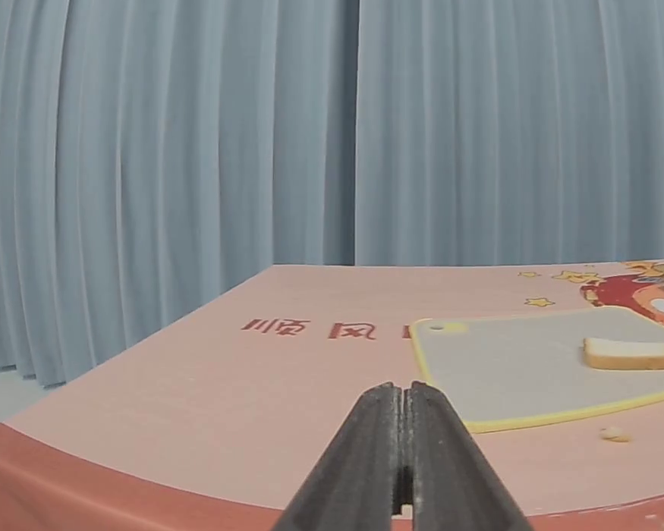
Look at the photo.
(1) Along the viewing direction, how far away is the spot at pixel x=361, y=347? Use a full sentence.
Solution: The distance between the lens and the spot at pixel x=361, y=347 is 37.2 cm.
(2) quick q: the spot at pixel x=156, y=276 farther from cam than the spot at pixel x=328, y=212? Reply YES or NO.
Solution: YES
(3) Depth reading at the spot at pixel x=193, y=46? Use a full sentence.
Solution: Judging by eye, the spot at pixel x=193, y=46 is 124.5 cm from the camera.
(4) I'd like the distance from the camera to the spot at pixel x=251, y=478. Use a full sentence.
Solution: Relative to the camera, the spot at pixel x=251, y=478 sits at a depth of 20.4 cm.
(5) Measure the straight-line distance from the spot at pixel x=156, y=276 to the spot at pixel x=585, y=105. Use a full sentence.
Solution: The distance of the spot at pixel x=156, y=276 from the spot at pixel x=585, y=105 is about 158.3 cm.
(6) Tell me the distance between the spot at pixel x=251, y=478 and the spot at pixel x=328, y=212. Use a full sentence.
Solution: Measured in 3D, the distance from the spot at pixel x=251, y=478 to the spot at pixel x=328, y=212 is 103.0 cm.
